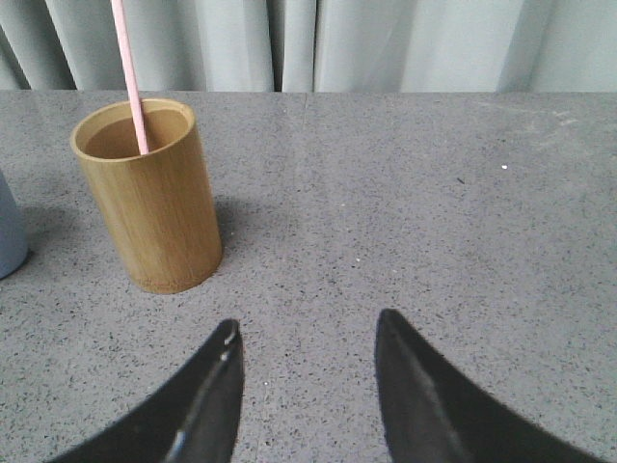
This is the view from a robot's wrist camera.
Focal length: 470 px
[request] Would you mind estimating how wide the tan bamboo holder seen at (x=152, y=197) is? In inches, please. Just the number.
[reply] 3.0
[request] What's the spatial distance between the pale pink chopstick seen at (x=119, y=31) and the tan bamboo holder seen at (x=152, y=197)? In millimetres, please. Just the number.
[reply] 113
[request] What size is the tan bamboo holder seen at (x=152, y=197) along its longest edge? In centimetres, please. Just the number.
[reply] 14.7
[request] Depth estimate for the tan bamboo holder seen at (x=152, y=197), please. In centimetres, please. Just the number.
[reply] 30.9
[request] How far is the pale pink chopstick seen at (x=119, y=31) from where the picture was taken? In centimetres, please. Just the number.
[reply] 31.7
